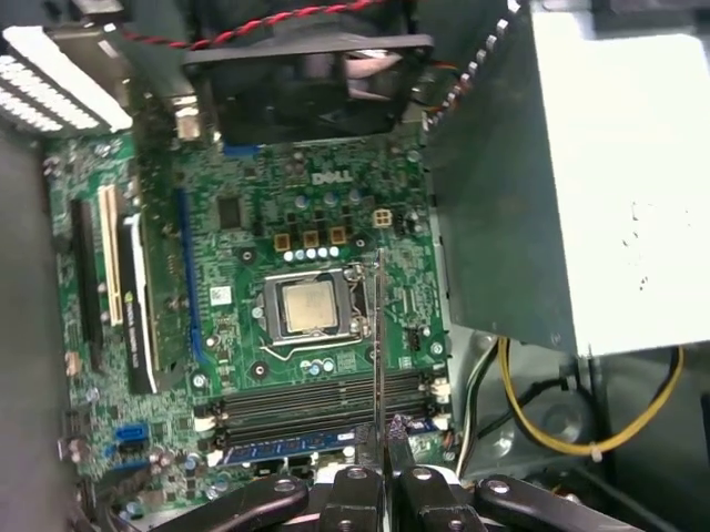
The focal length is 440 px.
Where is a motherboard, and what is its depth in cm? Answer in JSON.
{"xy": [217, 266], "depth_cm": 28.8}
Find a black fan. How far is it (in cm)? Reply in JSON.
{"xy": [322, 77], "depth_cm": 18.2}
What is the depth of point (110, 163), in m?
0.284
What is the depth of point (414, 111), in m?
0.273
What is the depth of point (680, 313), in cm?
16.3
